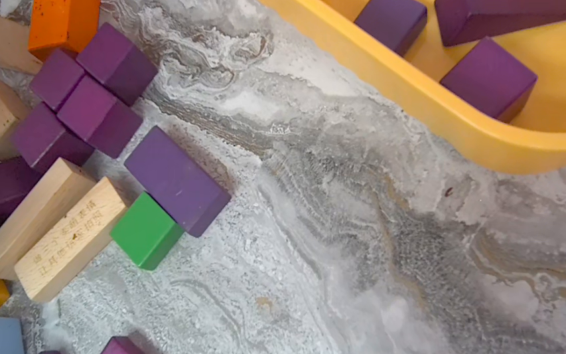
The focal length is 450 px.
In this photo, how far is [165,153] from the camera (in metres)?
0.256

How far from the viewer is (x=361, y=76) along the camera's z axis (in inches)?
9.29

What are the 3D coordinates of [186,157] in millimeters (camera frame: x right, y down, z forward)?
(-54, -9, 251)

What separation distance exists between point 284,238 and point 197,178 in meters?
0.057

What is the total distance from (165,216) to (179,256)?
24mm

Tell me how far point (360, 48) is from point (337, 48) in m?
0.045

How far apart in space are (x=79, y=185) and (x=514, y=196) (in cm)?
23.9

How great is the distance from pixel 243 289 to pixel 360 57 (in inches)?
4.86

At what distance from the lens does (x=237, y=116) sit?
26.9cm

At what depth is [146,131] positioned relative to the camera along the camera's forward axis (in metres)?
0.283

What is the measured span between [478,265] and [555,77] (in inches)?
3.70

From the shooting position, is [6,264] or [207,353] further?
[6,264]

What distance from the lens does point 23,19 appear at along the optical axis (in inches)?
13.42

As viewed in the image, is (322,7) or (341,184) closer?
(322,7)

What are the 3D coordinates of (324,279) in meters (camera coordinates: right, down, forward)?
(0.021, 0.049, 0.226)

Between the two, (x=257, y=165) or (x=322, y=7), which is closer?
(x=322, y=7)

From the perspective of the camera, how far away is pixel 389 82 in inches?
8.30

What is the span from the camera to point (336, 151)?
9.67 inches

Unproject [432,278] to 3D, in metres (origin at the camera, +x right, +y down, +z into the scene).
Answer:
(0.071, 0.046, 0.213)

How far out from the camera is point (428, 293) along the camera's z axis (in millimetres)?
212

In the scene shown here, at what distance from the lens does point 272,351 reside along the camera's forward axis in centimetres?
22.2

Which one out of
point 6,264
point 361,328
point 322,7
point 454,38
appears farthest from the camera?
point 6,264

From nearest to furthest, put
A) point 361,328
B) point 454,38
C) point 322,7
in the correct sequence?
point 322,7 < point 361,328 < point 454,38
